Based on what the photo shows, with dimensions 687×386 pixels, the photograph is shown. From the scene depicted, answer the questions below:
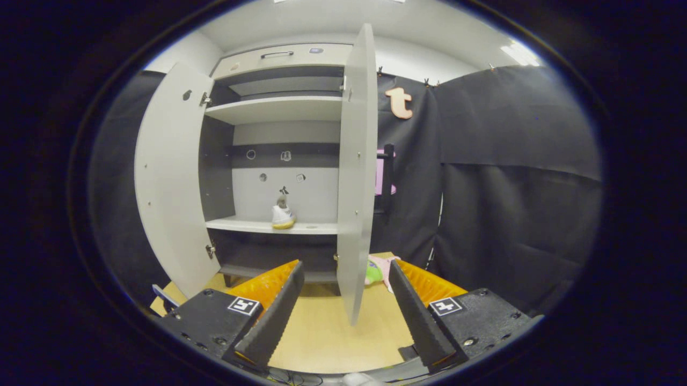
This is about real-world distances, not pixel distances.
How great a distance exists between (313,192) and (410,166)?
0.622 m

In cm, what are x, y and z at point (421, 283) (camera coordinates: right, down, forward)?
(5.4, 6.9, 9.8)

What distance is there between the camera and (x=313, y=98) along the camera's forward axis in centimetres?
41.2

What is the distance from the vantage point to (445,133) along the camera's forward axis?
2.909 ft

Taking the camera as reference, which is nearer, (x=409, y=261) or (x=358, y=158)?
(x=358, y=158)

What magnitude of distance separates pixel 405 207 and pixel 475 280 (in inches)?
29.48

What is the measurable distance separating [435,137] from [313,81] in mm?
839

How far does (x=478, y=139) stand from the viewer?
65.2 cm

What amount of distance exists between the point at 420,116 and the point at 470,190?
61.0 centimetres

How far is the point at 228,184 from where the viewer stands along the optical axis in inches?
26.70

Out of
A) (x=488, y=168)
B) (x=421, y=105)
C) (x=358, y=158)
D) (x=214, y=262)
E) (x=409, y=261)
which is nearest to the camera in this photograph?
(x=358, y=158)

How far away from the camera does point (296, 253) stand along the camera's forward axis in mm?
758

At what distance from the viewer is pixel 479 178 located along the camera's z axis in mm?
711

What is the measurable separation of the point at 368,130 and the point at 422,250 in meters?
1.221

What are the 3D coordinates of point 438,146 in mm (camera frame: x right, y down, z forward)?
(622, -379, 968)

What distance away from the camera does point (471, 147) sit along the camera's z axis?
2.345 ft

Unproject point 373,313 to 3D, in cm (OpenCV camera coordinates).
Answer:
(11.8, 53.2, 53.3)

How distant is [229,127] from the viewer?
592 mm

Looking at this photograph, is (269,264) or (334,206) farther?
(334,206)

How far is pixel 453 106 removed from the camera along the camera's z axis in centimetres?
74.4

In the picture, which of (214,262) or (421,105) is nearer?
(214,262)

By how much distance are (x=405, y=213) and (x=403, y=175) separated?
0.287 meters

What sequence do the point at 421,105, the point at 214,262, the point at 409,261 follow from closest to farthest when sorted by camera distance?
1. the point at 214,262
2. the point at 421,105
3. the point at 409,261
